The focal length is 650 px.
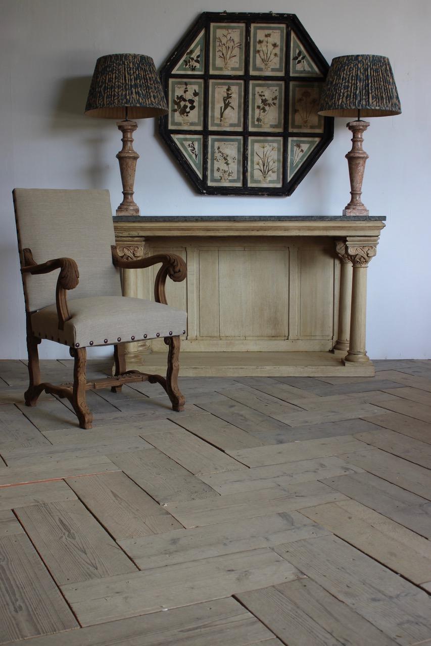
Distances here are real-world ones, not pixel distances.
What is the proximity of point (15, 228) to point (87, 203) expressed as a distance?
966 millimetres

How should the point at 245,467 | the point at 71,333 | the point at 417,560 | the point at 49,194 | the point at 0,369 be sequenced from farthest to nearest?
the point at 0,369
the point at 49,194
the point at 71,333
the point at 245,467
the point at 417,560

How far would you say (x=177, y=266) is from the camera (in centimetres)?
292

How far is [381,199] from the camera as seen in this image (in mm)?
3963

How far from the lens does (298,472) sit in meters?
2.17

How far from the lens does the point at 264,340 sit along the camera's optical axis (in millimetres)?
3973

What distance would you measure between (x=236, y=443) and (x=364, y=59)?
2188mm

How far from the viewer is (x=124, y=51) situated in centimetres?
379

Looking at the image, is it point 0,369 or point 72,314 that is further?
point 0,369

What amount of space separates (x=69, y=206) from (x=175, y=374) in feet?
3.14

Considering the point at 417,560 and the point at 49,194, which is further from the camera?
the point at 49,194

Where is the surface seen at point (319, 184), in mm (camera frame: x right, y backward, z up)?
(625, -3922, 830)

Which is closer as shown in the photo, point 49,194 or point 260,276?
point 49,194

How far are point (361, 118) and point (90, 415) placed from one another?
8.01ft

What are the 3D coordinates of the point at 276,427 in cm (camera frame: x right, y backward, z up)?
(25, -264, -42)

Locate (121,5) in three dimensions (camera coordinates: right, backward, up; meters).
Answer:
(-0.54, -3.75, 1.82)

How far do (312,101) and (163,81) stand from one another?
34.3 inches

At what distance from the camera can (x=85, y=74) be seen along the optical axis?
12.4 feet

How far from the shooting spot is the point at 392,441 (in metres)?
2.47

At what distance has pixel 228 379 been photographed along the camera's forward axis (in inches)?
138

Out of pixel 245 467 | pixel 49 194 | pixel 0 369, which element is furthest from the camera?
pixel 0 369

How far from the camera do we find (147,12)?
12.3 feet

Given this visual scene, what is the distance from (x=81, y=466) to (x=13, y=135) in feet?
7.75
